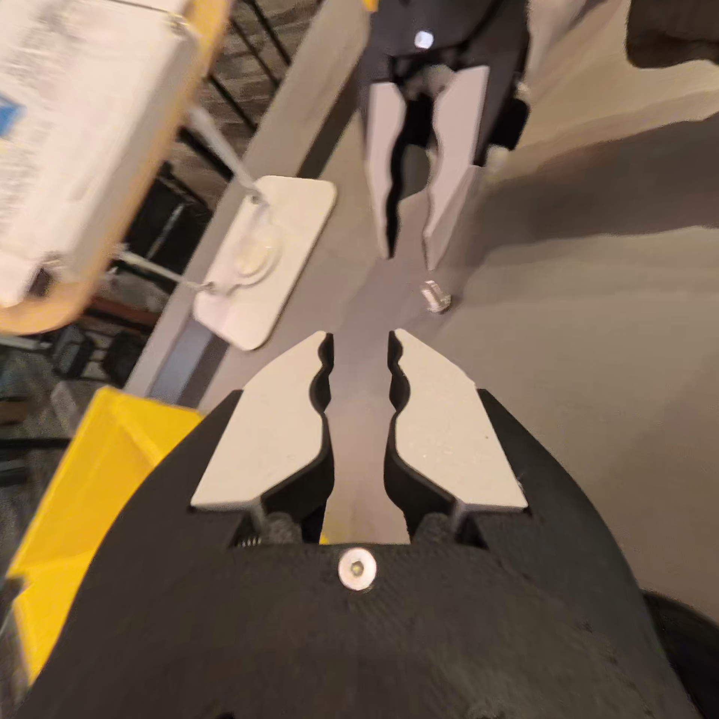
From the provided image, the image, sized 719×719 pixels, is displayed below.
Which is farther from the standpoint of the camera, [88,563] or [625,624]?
[88,563]

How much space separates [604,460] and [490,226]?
0.194m

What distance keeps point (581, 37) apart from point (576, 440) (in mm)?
335

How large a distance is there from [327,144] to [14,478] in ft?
15.301

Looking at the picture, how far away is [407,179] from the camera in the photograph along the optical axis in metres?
0.217

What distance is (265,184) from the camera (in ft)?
1.382

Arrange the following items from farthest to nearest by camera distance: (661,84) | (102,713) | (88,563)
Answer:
(88,563) → (661,84) → (102,713)

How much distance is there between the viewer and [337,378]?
295 millimetres

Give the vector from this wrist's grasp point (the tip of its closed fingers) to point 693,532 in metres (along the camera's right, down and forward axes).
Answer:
(0.181, 0.104, 0.021)

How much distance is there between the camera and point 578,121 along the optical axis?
24.2 centimetres

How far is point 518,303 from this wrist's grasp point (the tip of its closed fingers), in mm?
155

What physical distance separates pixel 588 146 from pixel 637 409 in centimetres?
20.3

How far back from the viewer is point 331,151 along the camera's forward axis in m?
0.376

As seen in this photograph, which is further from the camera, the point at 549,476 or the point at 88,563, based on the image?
the point at 88,563

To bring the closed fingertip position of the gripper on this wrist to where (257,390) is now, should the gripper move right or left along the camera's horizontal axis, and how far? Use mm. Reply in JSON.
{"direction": "left", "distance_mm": 32}

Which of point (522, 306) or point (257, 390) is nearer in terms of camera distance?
point (257, 390)

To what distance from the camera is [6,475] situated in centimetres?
307.1

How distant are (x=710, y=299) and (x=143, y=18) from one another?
1.413 feet

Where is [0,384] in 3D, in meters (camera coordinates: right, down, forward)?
(-4.900, 0.345, 4.114)

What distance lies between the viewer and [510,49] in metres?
0.139

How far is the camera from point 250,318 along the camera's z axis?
371 millimetres

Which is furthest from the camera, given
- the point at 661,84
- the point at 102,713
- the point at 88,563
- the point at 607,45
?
the point at 88,563

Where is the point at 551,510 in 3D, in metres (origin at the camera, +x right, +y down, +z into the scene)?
(0.039, 0.031, 0.061)

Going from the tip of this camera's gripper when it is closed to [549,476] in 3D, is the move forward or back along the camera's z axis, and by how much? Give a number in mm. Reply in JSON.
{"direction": "back", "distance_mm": 75}

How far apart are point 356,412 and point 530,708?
24.2cm

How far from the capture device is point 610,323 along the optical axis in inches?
7.97

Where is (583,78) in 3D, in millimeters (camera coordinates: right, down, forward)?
(184, -231, 248)
